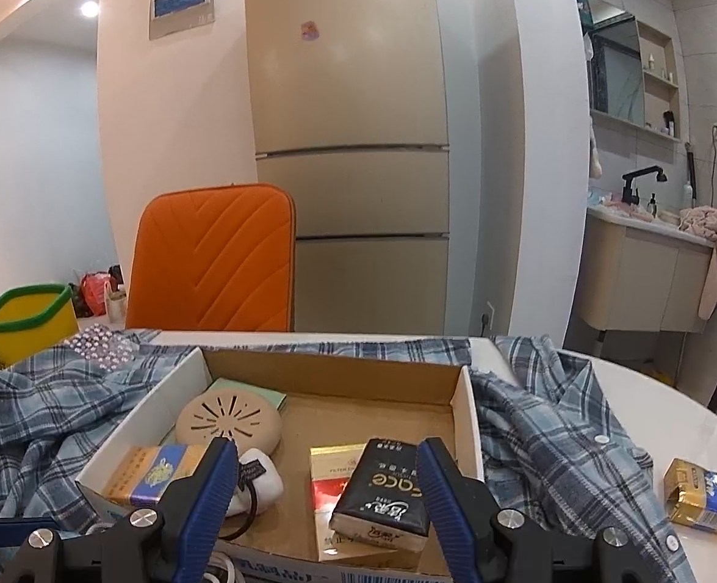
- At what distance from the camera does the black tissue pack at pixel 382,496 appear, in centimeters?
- Approximately 16.8cm.
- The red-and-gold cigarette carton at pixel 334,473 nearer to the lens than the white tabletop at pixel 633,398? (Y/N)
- Y
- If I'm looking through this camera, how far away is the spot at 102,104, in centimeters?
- 131.9cm from the camera.
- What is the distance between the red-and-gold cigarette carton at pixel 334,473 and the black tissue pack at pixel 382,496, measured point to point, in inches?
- The distance is about 2.0in.
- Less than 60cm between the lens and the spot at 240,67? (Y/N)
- N
